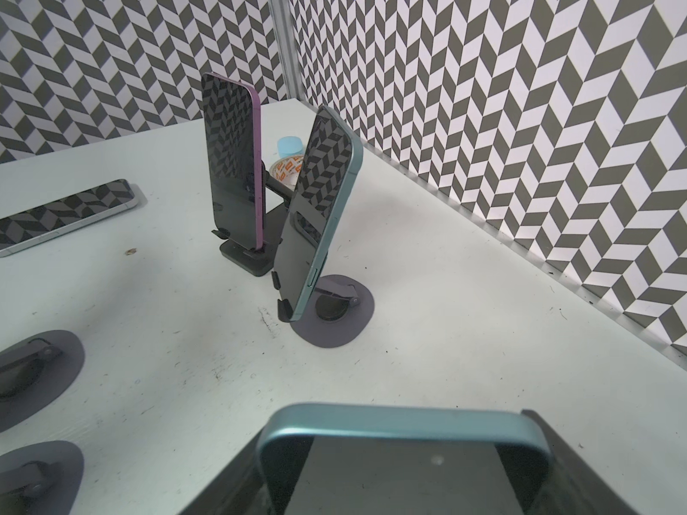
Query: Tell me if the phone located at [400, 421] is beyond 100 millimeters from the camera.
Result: No.
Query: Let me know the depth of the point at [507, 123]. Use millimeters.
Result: 308 millimeters.
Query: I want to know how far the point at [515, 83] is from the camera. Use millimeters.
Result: 286 millimeters.
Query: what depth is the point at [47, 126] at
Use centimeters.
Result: 59.1 centimeters.
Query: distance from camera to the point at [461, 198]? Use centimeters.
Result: 40.6 centimeters.
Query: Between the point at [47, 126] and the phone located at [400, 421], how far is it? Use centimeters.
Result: 77.2 centimeters.
